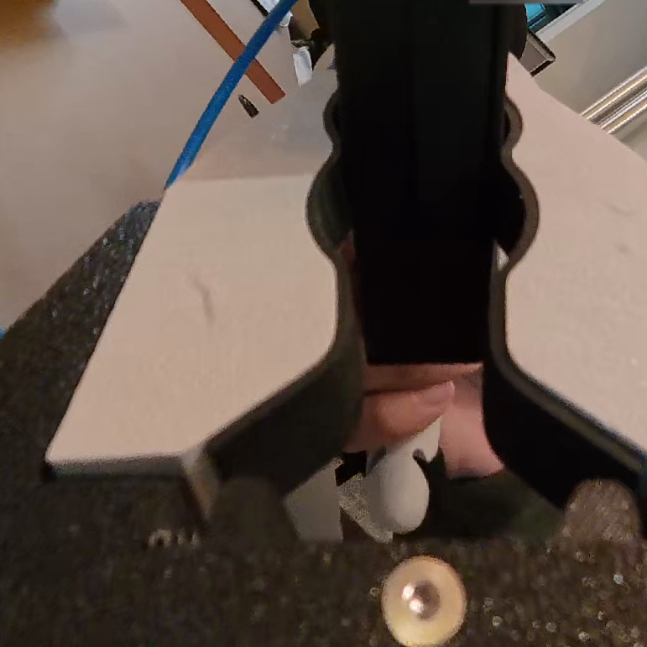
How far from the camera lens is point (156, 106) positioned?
1.312 feet

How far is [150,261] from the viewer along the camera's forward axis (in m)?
0.088

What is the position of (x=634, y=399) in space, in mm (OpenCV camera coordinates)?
(31, 7, 68)

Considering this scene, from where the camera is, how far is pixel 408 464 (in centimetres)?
22.5

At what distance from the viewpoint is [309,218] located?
9.1 cm

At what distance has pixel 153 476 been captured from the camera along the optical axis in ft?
0.230

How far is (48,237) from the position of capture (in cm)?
25.6

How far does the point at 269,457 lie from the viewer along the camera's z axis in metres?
0.075

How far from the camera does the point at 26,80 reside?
29.6 centimetres

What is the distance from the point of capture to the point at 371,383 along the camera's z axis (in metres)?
0.214

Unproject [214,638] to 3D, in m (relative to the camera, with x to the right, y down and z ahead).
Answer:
(-0.007, 0.020, 0.056)
